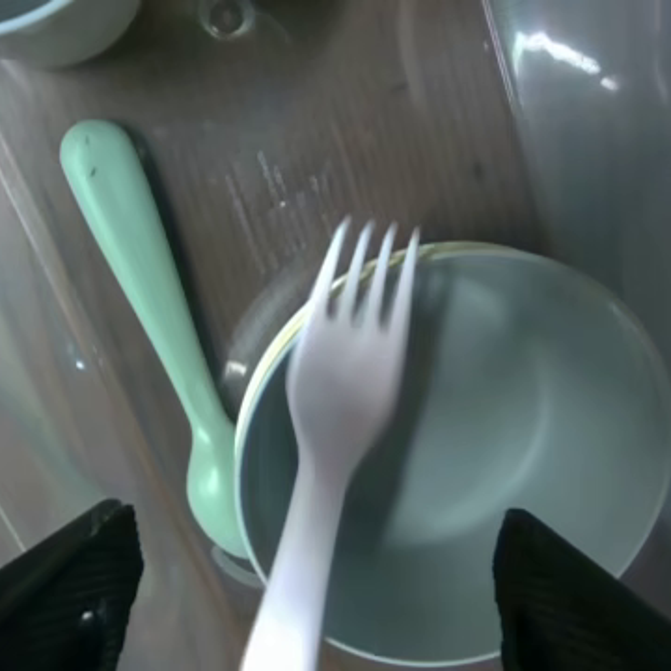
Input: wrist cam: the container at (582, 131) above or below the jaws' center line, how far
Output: Up by 1.9 inches
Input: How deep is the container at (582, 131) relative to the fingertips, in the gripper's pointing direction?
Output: 5.8 inches
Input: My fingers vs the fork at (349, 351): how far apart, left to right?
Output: Right by 0.4 inches
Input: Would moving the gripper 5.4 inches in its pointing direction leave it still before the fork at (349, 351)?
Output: No
